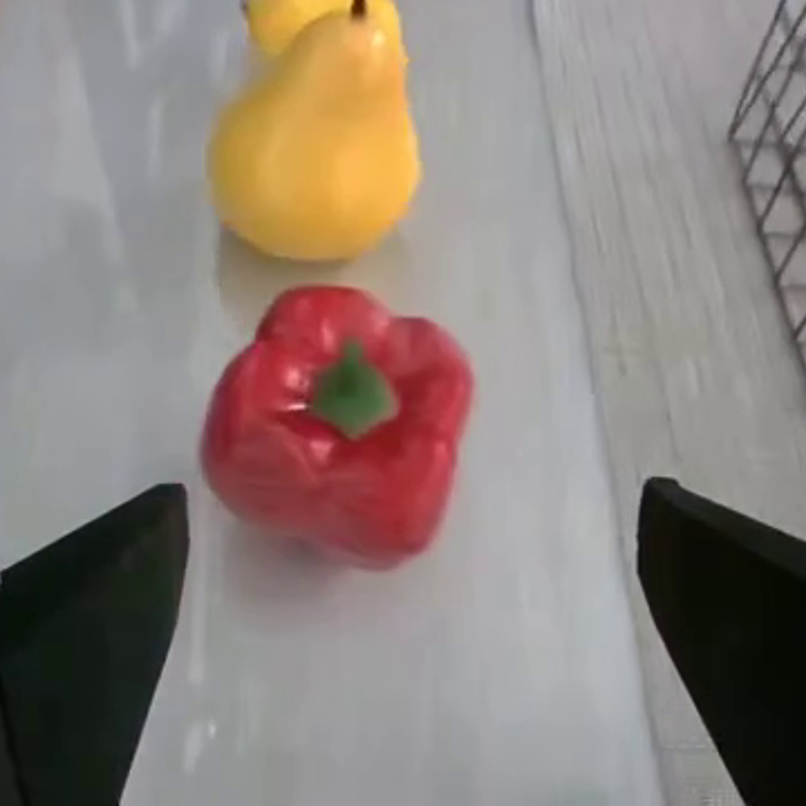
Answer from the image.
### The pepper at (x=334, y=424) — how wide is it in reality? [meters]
0.060

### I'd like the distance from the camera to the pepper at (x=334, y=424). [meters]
0.173

